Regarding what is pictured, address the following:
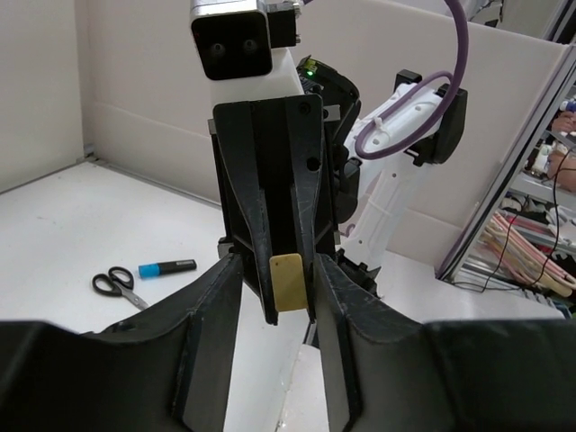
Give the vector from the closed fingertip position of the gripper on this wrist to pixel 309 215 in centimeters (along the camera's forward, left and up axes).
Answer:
(2.0, -1.5, 1.9)

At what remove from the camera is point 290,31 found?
202 millimetres

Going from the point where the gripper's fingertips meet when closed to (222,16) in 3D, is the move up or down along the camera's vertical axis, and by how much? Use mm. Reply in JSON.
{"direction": "up", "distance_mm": 123}

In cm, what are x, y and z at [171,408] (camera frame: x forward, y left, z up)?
(6.8, 2.3, -3.6)

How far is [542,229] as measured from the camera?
3.461 feet

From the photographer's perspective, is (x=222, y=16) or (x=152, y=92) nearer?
(x=222, y=16)

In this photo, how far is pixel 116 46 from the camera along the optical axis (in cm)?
85.4

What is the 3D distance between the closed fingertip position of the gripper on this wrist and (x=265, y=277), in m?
0.011

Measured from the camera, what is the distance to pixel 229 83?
213mm

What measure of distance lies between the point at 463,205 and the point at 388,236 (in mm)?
348

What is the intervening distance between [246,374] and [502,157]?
0.666 meters

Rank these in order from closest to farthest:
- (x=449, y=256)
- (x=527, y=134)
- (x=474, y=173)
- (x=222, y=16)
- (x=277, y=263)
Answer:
(x=277, y=263) → (x=222, y=16) → (x=527, y=134) → (x=474, y=173) → (x=449, y=256)

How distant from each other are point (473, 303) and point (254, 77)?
0.803 m

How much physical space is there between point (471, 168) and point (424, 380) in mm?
832

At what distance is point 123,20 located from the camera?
0.819 metres

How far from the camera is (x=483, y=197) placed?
0.781m

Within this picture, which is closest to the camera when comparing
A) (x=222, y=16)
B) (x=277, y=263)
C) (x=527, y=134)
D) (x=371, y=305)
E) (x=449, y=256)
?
(x=371, y=305)

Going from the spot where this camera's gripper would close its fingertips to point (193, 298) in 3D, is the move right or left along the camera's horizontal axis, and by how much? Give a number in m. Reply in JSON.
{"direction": "left", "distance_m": 0.020}

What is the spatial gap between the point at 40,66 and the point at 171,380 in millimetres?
942

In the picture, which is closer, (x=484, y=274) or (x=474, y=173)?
(x=474, y=173)

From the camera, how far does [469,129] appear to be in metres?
0.731

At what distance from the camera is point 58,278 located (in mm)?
588

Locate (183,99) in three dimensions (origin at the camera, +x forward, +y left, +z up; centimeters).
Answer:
(87.6, 26.9, 30.4)

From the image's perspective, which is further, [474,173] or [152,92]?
[152,92]

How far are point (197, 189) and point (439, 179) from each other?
623 mm

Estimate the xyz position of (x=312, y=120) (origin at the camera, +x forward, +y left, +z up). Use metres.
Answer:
(0.192, -0.012, 0.055)

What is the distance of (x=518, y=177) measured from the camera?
0.726 meters
